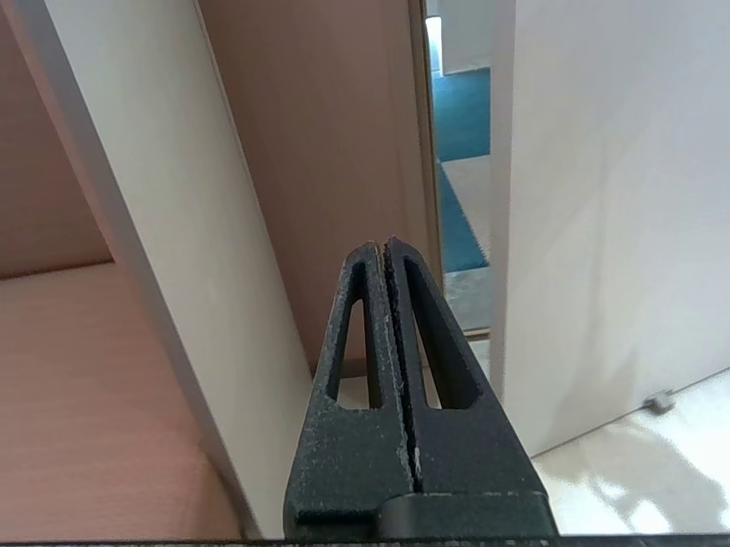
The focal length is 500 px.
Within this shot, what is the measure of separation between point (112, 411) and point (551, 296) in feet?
2.06

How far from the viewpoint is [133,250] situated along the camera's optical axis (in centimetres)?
42.4

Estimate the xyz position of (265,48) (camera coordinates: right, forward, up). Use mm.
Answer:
(-161, 795, 364)

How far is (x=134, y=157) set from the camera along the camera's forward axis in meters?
0.44

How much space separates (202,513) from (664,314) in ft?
2.59

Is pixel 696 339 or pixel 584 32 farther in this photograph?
pixel 696 339

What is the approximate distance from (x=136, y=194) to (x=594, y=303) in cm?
69.1

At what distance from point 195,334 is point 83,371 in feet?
0.84

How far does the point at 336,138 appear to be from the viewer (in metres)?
0.88

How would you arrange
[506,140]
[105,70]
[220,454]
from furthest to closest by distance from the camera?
1. [506,140]
2. [220,454]
3. [105,70]

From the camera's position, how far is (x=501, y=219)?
2.274 feet

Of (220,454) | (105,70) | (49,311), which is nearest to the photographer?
(105,70)

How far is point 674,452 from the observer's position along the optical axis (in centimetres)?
88.8

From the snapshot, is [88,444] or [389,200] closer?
[88,444]

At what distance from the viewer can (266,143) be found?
2.817ft

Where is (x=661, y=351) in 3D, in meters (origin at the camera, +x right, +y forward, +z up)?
(0.527, 0.907, -0.139)

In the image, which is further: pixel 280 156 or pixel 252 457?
pixel 280 156

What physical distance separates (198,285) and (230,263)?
0.444ft

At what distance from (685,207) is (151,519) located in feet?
2.66

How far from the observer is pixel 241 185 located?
796mm

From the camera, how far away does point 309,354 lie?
1073mm

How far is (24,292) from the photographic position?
2.838ft

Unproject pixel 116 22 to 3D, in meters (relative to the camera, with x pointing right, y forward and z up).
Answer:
(-0.236, 0.458, 0.239)
